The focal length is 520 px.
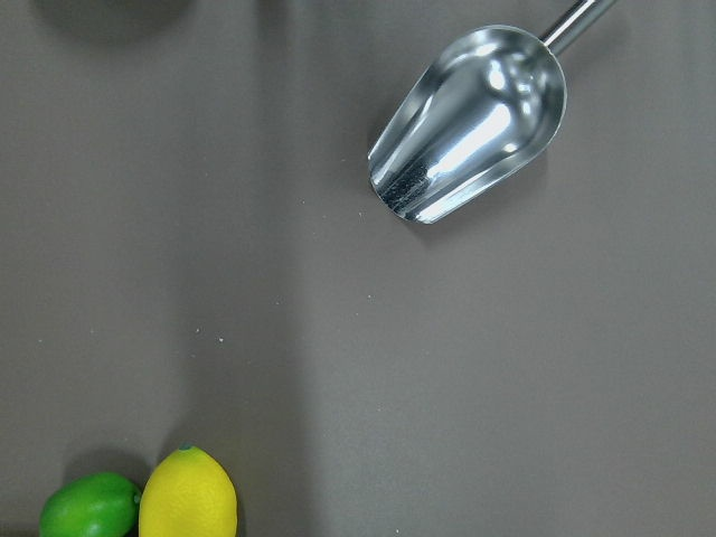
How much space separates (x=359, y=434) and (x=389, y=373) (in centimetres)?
5.2

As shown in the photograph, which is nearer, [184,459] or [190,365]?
[184,459]

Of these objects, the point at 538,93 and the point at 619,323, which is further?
the point at 619,323

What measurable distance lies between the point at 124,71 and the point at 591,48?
351 mm

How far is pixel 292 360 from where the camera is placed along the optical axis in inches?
15.50

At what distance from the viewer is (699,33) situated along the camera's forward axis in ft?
1.251

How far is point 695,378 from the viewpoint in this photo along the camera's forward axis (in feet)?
1.267

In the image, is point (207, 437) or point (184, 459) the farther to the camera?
point (207, 437)

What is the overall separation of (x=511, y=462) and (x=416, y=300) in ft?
0.467

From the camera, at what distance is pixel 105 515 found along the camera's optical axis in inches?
14.04

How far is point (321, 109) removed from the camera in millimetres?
390

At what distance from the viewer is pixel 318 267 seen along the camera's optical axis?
0.392m

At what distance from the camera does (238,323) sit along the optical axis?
1.294ft

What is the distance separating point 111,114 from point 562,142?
341 mm

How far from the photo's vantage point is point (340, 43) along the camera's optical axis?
39.0 centimetres

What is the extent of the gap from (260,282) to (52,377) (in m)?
0.178

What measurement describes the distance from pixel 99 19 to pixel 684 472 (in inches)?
22.10

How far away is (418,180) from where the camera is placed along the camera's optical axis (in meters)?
0.372

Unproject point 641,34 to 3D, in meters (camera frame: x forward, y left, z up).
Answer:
(0.382, -0.209, 0.173)

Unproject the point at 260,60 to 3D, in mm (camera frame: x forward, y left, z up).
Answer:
(391, 75, 156)

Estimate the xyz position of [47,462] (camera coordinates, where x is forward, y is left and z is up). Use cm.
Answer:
(40.0, 24.2, -15.2)
